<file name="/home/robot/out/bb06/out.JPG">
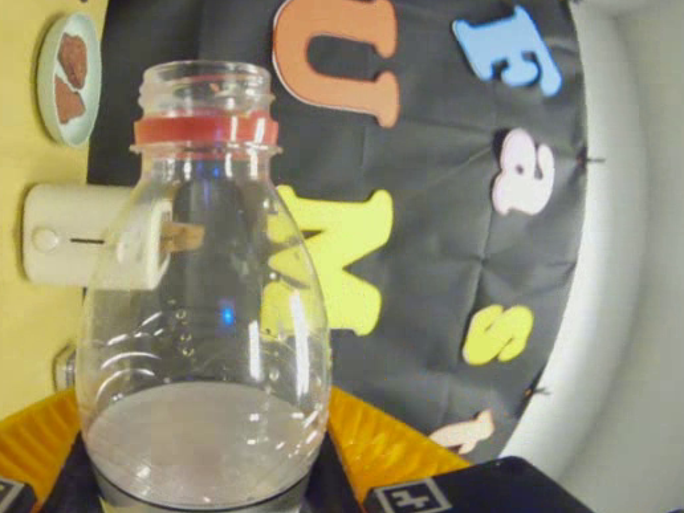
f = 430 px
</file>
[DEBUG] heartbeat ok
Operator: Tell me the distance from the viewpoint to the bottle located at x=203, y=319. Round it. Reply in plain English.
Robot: Measured from the camera, the bottle located at x=203, y=319 is 0.08 metres away.
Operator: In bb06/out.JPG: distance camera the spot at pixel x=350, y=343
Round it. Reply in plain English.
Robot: The spot at pixel x=350, y=343 sits 1.01 metres from the camera.
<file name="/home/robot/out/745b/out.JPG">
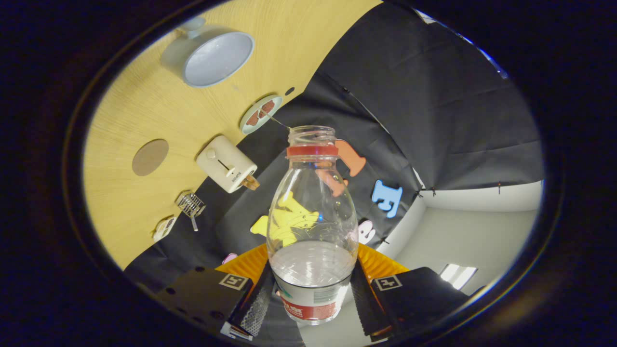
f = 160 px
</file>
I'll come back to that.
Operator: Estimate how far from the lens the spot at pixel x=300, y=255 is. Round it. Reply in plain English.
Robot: The depth of the spot at pixel x=300, y=255 is 0.08 metres.
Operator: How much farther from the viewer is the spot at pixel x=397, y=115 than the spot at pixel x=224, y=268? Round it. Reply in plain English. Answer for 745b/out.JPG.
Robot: From the viewpoint, the spot at pixel x=397, y=115 is farther than the spot at pixel x=224, y=268 by approximately 0.75 metres.
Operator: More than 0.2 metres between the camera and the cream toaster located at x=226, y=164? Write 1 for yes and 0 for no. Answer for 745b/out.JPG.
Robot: 1
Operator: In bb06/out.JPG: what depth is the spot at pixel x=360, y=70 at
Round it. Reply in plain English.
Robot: The distance from the camera to the spot at pixel x=360, y=70 is 0.87 metres.
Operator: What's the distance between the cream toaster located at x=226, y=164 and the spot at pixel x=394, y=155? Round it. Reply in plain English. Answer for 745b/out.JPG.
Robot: The 3D distance between the cream toaster located at x=226, y=164 and the spot at pixel x=394, y=155 comes to 1.17 metres.
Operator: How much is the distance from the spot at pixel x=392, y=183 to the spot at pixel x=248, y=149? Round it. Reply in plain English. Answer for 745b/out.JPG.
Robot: Measured point to point, the spot at pixel x=392, y=183 and the spot at pixel x=248, y=149 are 1.09 metres apart.
